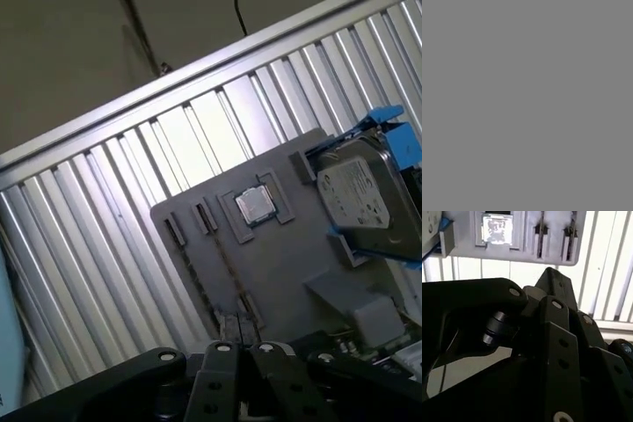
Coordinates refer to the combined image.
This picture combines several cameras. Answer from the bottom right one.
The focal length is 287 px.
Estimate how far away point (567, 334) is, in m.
0.097
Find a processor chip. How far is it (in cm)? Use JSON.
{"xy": [497, 228], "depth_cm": 33.9}
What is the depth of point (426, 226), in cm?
29.6
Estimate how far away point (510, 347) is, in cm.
11.2
